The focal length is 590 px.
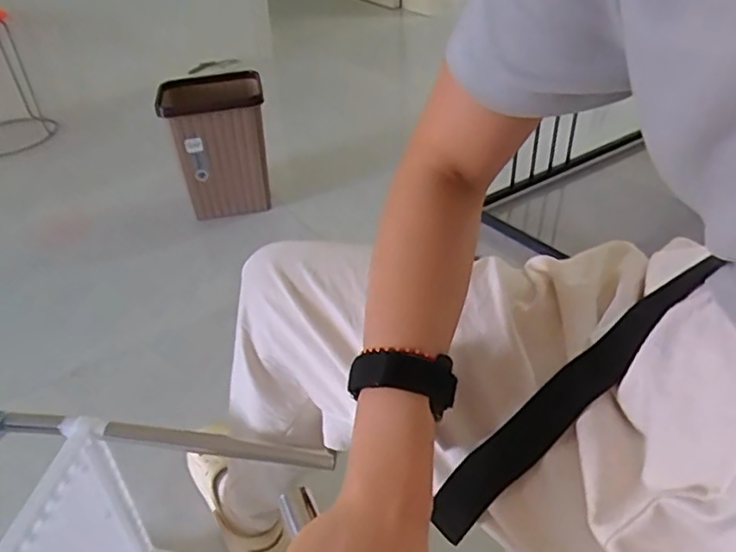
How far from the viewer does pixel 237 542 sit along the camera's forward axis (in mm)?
766

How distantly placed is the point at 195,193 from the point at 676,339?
1.310 m

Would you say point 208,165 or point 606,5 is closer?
point 606,5

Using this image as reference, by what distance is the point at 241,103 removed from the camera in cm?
142.2

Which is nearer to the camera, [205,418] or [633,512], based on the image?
[633,512]

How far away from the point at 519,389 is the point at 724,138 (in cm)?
21.4

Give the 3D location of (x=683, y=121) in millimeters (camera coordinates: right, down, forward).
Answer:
(119, -58, 231)

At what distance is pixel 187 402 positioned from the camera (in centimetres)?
122.9

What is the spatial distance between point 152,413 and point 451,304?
0.991 m

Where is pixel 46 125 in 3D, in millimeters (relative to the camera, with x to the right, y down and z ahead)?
(-1233, -576, 2177)

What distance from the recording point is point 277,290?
534 millimetres

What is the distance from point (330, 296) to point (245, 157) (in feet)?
3.438

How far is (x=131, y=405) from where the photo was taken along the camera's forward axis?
1163 mm

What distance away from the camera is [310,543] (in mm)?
315

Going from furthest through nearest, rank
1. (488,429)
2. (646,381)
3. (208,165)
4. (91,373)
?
1. (208,165)
2. (91,373)
3. (488,429)
4. (646,381)

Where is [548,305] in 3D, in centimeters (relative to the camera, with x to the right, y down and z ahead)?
(12.5, 2.1, 42.2)

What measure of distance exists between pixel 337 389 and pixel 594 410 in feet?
0.701

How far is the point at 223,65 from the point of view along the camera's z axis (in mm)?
2553

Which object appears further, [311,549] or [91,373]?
[91,373]

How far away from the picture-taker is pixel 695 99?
216mm

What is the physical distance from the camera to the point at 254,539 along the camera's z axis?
0.765m

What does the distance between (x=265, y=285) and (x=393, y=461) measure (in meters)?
0.262

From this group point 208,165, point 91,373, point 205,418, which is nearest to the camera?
point 91,373
